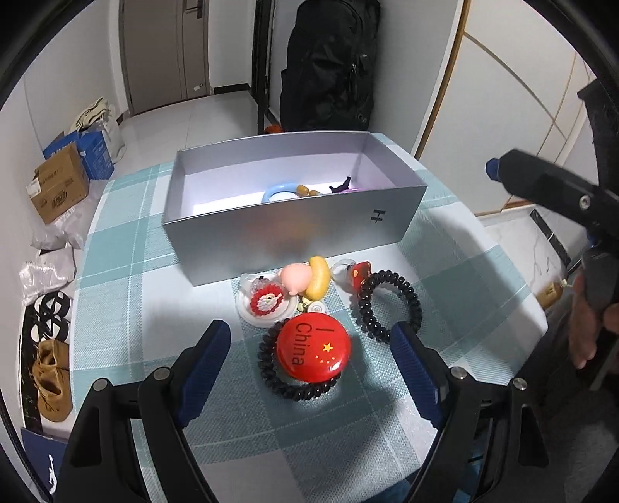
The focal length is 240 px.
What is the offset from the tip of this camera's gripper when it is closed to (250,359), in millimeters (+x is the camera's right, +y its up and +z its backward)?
(-36, -24, -4)

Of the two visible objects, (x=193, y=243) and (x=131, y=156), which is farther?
(x=131, y=156)

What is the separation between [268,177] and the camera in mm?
218

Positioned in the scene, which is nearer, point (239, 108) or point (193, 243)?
point (193, 243)

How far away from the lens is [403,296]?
17.1 centimetres

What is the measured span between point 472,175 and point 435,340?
2.097ft

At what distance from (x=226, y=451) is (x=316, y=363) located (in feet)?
0.25

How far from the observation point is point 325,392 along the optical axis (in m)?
0.12

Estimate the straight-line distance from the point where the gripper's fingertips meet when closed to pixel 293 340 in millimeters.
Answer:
13

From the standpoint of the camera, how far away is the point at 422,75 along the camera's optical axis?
297 millimetres

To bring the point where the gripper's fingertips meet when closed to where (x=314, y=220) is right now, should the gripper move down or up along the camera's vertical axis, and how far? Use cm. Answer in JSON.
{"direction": "up", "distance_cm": 6.2}

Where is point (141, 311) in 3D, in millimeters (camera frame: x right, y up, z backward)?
(-123, -35, -141)

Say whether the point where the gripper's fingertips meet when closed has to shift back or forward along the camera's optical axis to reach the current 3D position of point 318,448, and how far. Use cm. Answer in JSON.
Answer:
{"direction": "back", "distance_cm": 2.5}

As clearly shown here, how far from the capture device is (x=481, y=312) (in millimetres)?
166

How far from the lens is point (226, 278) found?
16.6cm

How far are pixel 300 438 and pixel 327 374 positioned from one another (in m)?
0.04

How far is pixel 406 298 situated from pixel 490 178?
0.12 meters

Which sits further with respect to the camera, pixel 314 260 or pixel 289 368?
pixel 314 260

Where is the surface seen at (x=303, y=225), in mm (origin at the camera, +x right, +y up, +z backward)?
(-4, 24, -149)

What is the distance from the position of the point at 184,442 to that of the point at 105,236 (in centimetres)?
23.0

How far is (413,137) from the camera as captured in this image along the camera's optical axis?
1.278 feet

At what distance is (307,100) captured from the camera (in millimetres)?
428

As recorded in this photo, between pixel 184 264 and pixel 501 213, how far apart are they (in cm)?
130.5

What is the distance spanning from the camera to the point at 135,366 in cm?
11.7

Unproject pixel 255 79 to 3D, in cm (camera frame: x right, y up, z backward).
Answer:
(-47.9, 165.0, -161.8)

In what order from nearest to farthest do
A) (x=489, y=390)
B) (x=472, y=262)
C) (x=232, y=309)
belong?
(x=489, y=390) → (x=232, y=309) → (x=472, y=262)

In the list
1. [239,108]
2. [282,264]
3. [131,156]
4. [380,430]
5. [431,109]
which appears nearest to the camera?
[380,430]
